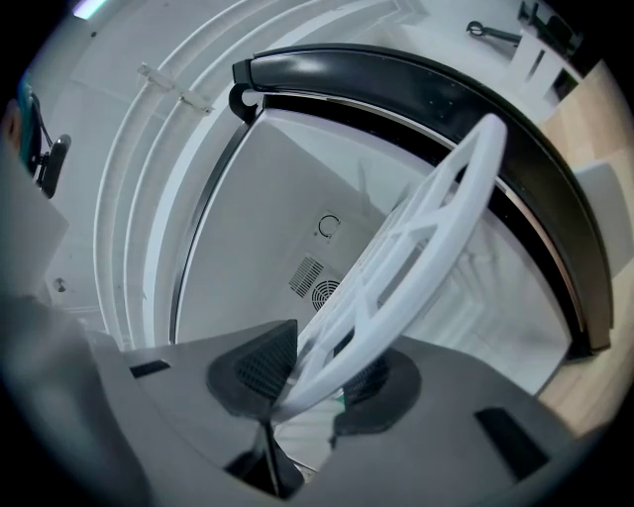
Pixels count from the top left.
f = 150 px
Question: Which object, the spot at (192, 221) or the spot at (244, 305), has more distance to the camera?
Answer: That's the spot at (244, 305).

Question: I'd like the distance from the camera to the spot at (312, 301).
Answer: It's roughly 0.306 metres from the lens.

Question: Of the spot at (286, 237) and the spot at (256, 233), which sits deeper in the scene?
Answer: The spot at (286, 237) sits farther back.

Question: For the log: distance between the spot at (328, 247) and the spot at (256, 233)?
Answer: About 0.148 metres, straight-line.

